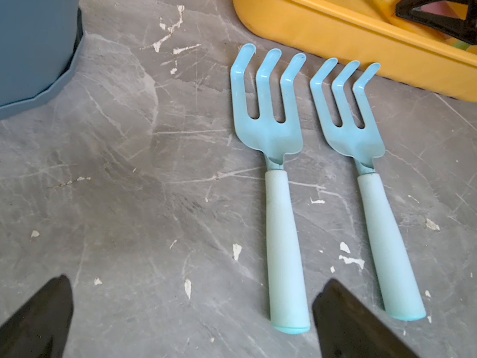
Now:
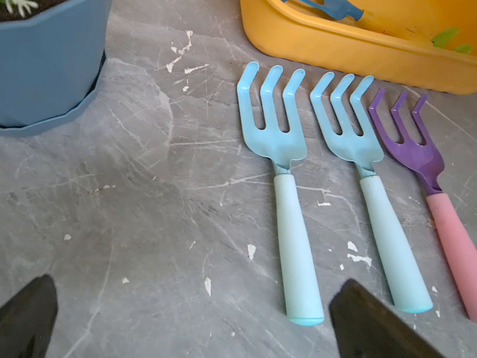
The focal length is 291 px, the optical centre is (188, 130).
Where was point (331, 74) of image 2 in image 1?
[334, 60]
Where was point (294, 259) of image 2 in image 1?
[281, 262]
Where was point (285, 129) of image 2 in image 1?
[281, 119]
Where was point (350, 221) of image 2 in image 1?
[344, 220]
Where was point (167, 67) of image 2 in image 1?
[154, 46]
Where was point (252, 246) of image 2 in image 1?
[237, 246]
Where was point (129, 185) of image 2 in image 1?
[106, 177]
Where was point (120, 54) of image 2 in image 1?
[102, 30]
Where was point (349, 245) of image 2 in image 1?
[342, 246]
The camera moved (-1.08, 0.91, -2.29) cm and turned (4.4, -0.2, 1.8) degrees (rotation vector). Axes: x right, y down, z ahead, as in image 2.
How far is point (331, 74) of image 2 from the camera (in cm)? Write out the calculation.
In image 1: (334, 60)
Lens distortion: small, but non-square pixels can throw off triangulation
Depth ≈ 30.8 cm
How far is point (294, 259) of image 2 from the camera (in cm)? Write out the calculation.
In image 1: (281, 262)
Lens distortion: small, but non-square pixels can throw off triangulation
Depth ≈ 21.9 cm
